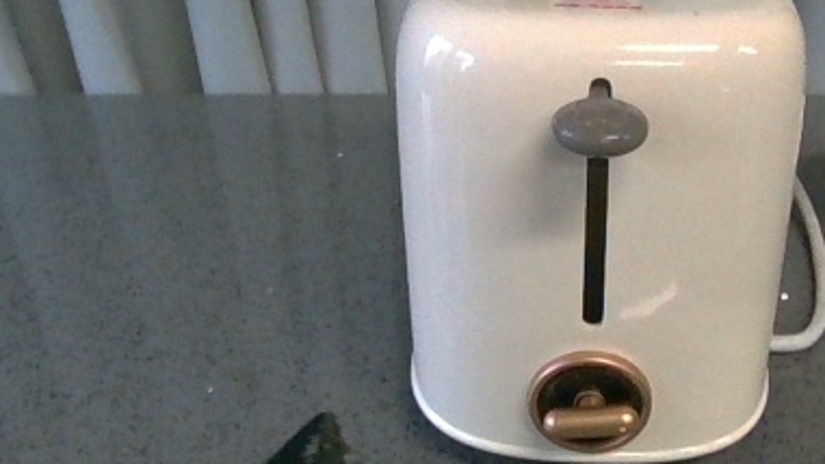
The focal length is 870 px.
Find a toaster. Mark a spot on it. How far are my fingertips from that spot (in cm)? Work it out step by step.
Where the fingertips would meet: pixel (601, 422), depth ≈ 10.2 cm
Toaster: pixel (600, 129), depth ≈ 20.3 cm
Forward = object depth − fingertip depth = 20.3 − 10.2 = 10.1 cm
Right of the fingertips ≈ 0.9 cm
Down from the fingertips ≈ -4.8 cm
Distance = √(forward² + right² + down²) = √(10.1² + 0.9² + (-4.8)²) = 11.2 cm
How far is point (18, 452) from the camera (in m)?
0.314
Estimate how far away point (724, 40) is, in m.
0.228
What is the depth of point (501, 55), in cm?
22.8
